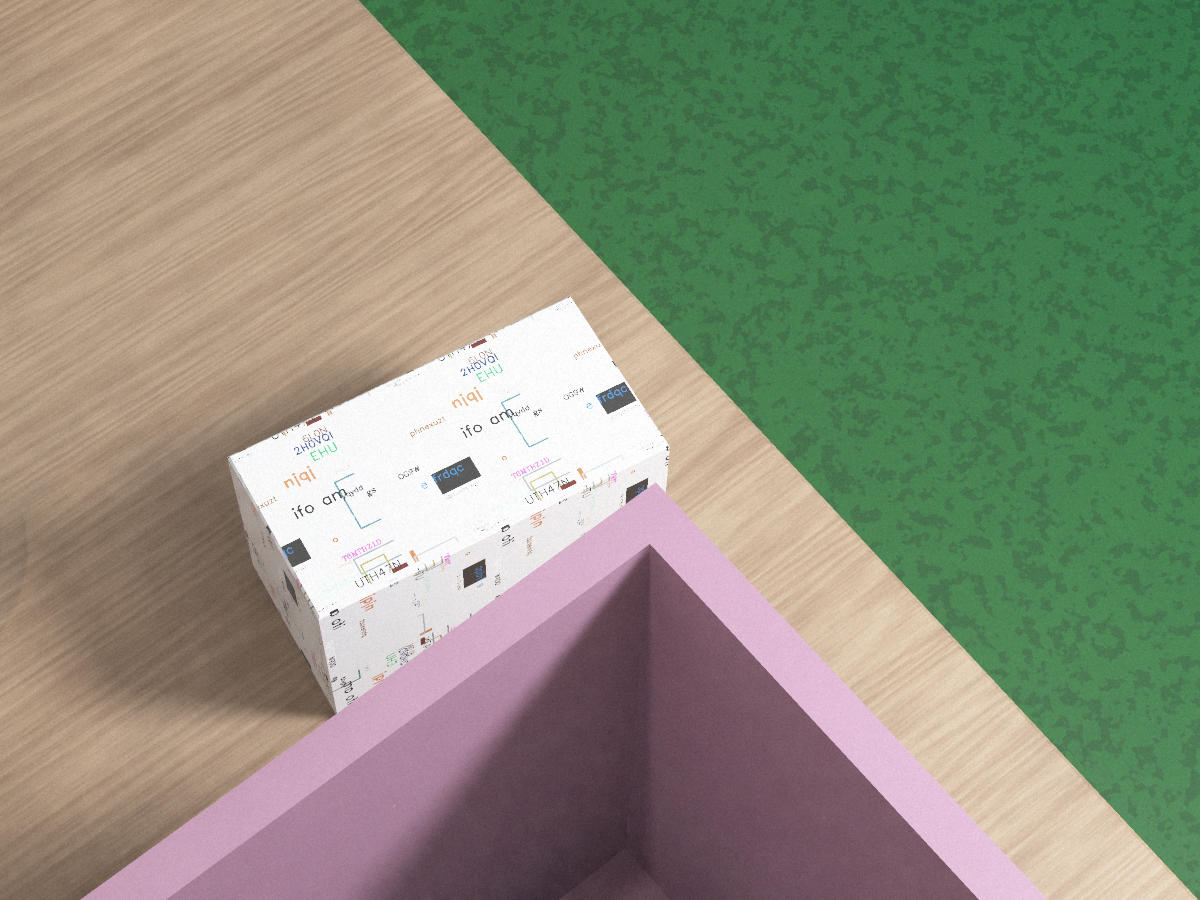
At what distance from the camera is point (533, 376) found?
30.43 inches

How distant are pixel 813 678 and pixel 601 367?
226 millimetres

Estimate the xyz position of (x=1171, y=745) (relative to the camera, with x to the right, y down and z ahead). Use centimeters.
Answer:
(36.1, 18.6, 153.1)

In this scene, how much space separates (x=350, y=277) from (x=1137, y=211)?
3.197 feet

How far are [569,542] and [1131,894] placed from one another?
0.695ft

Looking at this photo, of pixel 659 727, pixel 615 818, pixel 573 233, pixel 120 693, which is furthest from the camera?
pixel 573 233

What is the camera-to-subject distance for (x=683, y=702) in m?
0.638

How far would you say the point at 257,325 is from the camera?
87.2 cm

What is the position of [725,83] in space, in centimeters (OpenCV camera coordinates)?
(9.2, -26.8, 177.5)

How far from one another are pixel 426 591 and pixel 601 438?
73 mm

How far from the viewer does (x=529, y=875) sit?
72.5cm

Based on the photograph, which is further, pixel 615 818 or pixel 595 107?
pixel 595 107

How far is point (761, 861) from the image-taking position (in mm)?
663

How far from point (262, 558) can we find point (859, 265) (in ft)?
3.180

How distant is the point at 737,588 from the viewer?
58.1cm

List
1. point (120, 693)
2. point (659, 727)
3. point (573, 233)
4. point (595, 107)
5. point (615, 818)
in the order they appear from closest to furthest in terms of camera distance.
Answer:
point (659, 727)
point (615, 818)
point (120, 693)
point (573, 233)
point (595, 107)

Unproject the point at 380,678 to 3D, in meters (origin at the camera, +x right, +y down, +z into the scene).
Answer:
(-0.071, 0.074, 0.790)

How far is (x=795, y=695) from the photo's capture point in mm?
568

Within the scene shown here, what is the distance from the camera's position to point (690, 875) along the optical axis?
0.731 meters

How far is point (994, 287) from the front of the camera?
5.558 feet

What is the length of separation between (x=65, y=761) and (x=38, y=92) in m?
0.273

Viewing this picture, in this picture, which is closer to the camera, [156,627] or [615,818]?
[615,818]

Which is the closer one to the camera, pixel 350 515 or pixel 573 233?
pixel 350 515
